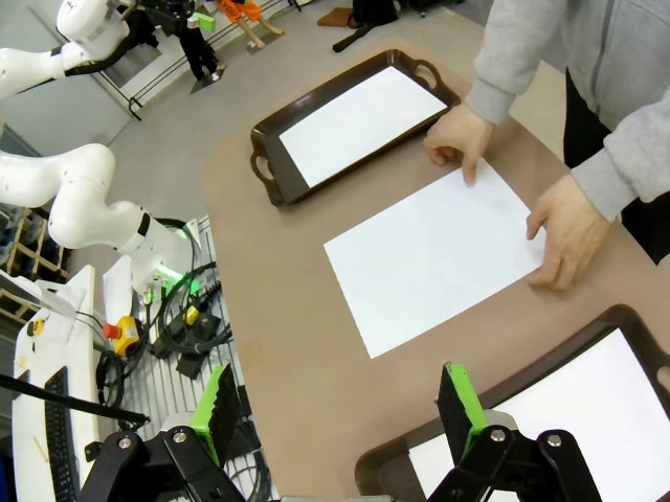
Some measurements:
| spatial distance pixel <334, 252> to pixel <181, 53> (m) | 4.11 |
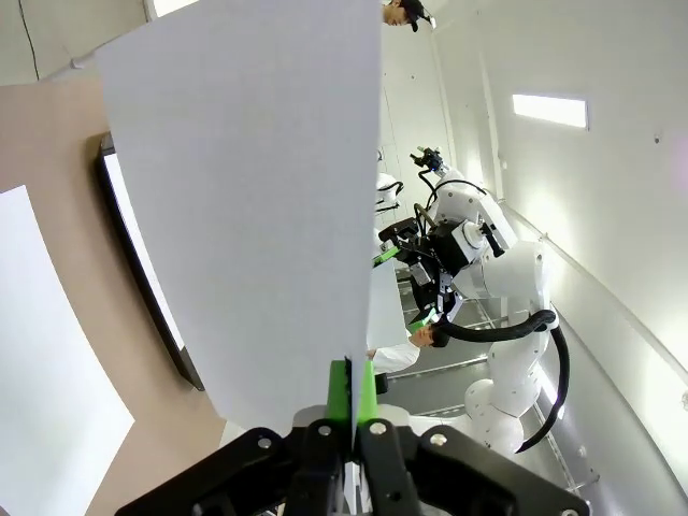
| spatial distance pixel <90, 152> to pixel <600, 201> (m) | 3.00 |
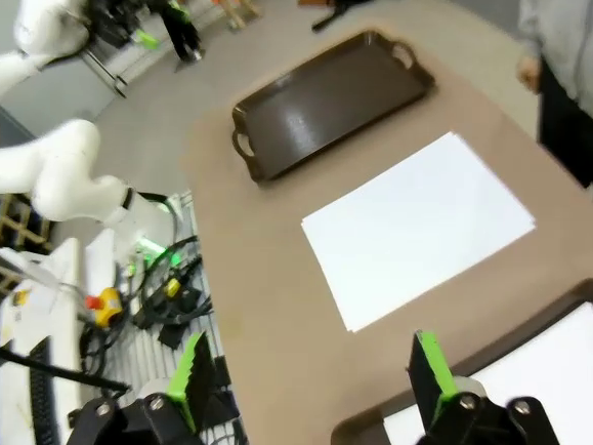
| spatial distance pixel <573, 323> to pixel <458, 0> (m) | 2.60 |
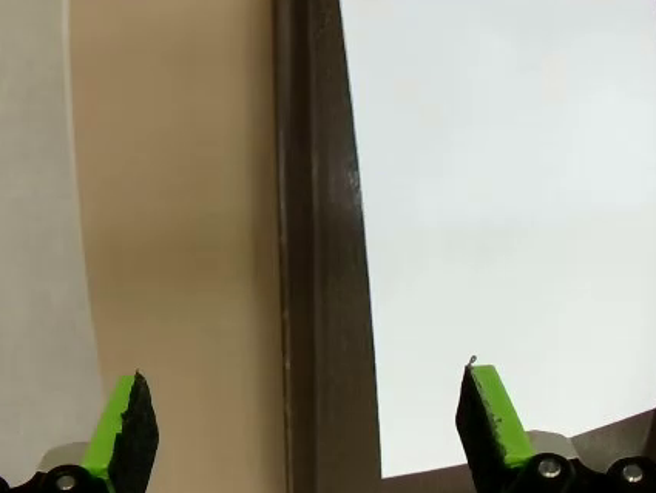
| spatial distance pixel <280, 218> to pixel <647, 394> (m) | 0.29 |
